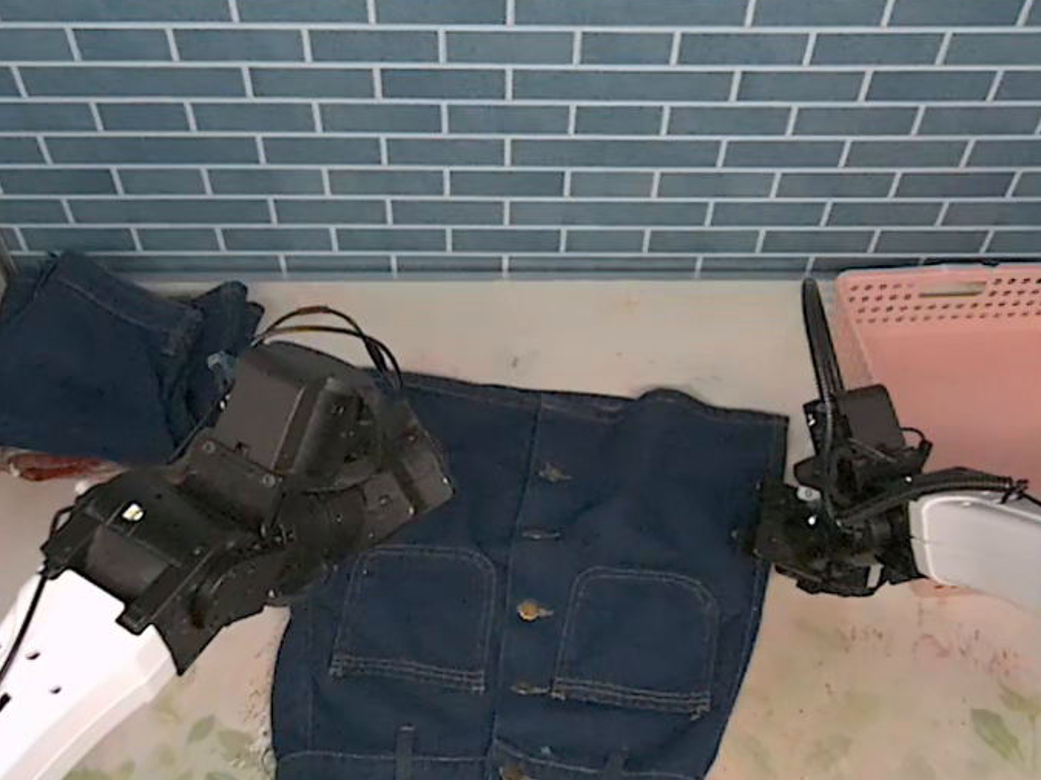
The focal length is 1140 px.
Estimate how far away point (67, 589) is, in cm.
48.5
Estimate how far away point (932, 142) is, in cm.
114.8
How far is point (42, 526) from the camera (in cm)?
104.9
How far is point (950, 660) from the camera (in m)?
0.963
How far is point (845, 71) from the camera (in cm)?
108.5
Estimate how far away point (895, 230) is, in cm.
123.6
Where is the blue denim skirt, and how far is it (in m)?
(80, 361), 1.060 m
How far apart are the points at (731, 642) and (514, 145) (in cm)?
53.2
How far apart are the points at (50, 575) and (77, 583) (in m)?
0.013
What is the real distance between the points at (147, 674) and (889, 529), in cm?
48.0
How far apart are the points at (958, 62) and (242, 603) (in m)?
0.874
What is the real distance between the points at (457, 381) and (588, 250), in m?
0.238
